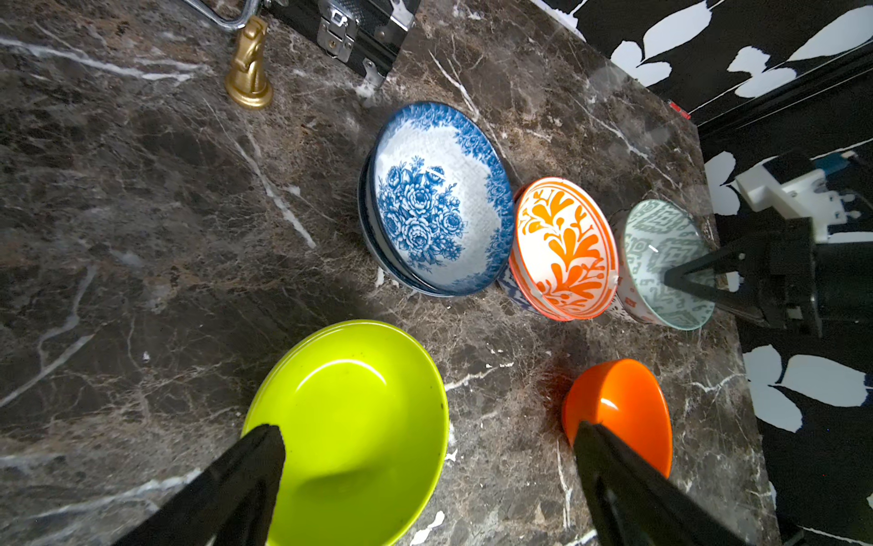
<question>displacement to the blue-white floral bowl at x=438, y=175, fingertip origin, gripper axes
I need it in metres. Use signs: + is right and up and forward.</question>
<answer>+0.008, +0.038, +0.184</answer>
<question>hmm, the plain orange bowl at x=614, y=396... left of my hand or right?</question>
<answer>right</answer>
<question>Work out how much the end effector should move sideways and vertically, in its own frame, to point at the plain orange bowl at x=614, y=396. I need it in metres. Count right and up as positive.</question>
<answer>+0.189, -0.165</answer>
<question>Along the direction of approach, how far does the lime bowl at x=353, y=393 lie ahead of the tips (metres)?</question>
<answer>0.085</answer>
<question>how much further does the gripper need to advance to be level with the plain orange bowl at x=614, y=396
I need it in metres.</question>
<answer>0.159</answer>
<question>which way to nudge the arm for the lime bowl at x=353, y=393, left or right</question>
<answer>left</answer>
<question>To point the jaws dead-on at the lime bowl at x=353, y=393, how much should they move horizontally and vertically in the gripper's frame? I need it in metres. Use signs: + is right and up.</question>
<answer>-0.051, -0.077</answer>
